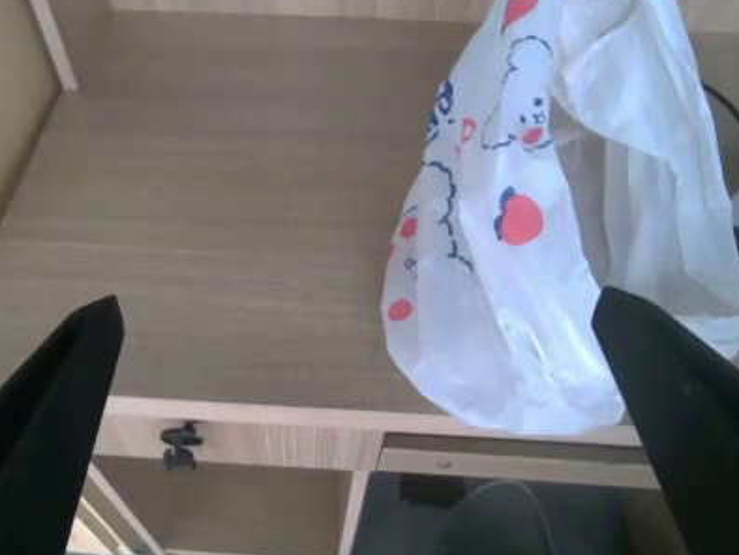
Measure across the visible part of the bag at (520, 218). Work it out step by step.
Actual size ~ 24.4 cm
Endpoints: (389, 261), (719, 155)
Size in the image = sqrt((719 - 389)**2 + (261 - 155)**2) = 347 px
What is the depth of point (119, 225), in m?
0.505
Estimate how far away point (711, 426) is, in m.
0.090
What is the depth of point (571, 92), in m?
0.480
